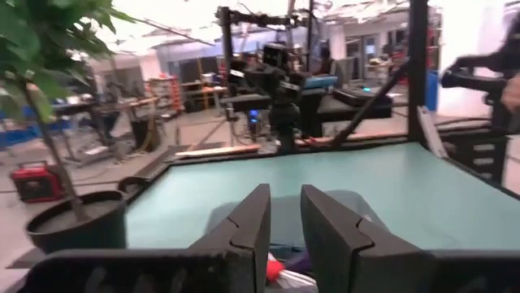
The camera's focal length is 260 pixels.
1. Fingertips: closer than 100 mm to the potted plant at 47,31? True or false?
False
